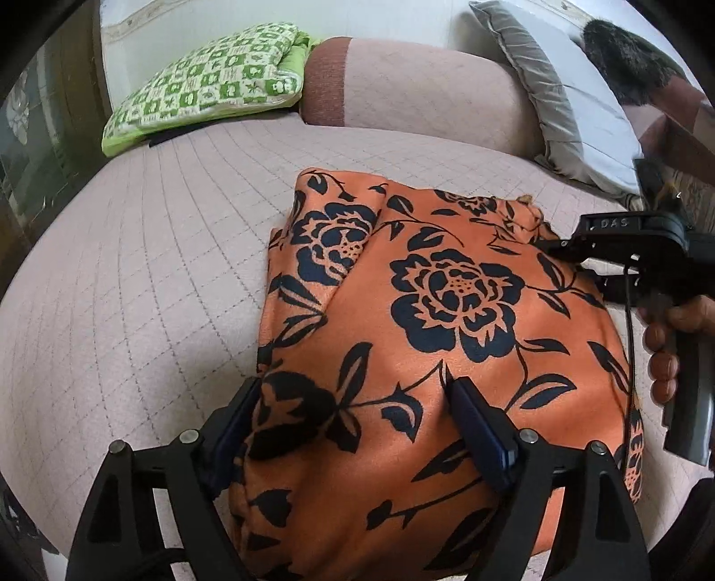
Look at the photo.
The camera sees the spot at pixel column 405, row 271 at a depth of 0.136 metres.
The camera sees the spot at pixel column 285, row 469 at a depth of 0.090 metres.
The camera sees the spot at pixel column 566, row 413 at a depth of 0.089 metres.
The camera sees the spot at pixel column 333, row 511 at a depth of 0.079 metres.
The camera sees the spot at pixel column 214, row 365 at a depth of 0.151 metres.
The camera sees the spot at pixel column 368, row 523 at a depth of 0.076 metres.
